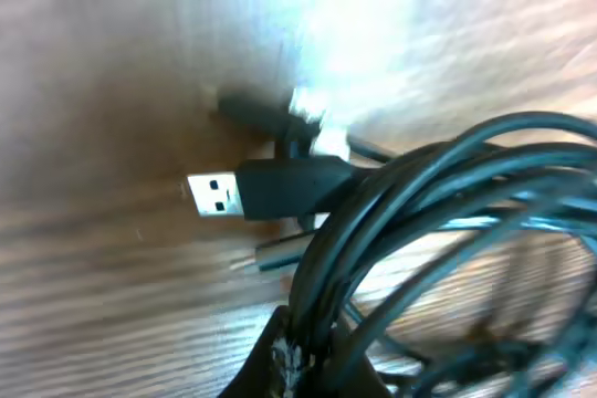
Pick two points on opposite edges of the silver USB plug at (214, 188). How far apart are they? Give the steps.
Real span ≈ 1.3 cm
Edges: (213, 174), (216, 216)
Span in the image = sqrt((216 - 213)^2 + (216 - 174)^2) = 42 px
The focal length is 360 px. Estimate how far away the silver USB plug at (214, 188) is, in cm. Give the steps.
Depth = focal length * real span / span in the image = 360 * 1.3 / 42 = 11.1 cm
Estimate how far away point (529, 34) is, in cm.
11.7
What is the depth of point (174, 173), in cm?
10.8
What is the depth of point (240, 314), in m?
0.125
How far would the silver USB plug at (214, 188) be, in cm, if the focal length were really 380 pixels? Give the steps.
Depth = focal length * real span / span in the image = 380 * 1.3 / 42 = 11.8 cm
